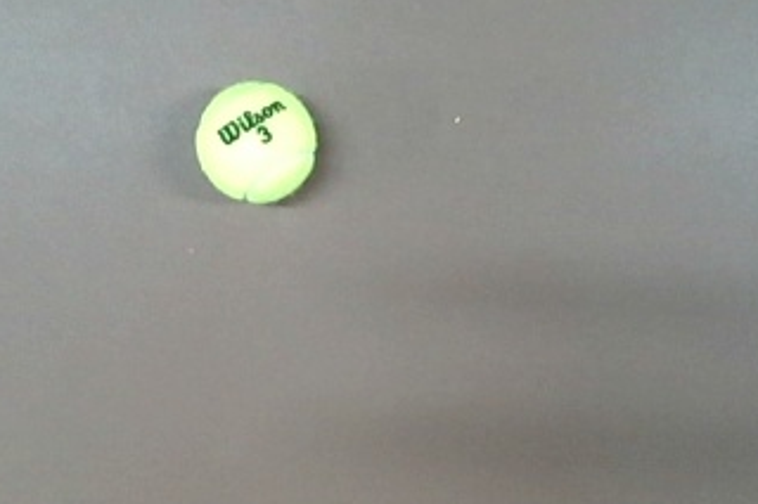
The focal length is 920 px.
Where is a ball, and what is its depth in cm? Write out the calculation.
Position in the image: (257, 136)
Edge pixels: (257, 81), (257, 202)
Size in pixels = 202 - 81 = 121 px
True size ≈ 6.6 cm
Distance = focal length × true size / size in pixels = 920 × 6.6 / 121 = 50.2 cm
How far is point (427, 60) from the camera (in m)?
0.556
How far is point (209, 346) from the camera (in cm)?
59.0
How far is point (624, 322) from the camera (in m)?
0.594
